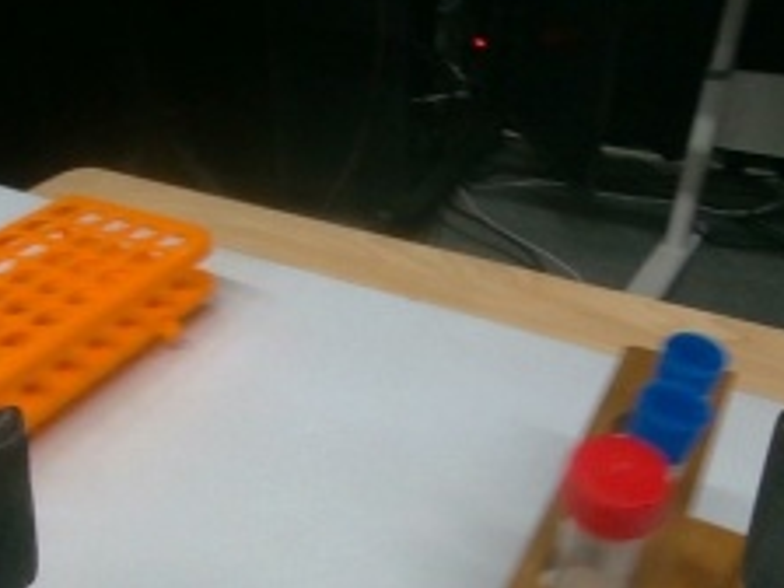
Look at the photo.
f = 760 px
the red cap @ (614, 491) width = 2.0 cm
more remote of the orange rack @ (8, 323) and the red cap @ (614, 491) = The orange rack
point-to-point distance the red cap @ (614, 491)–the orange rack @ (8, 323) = 30.7 cm
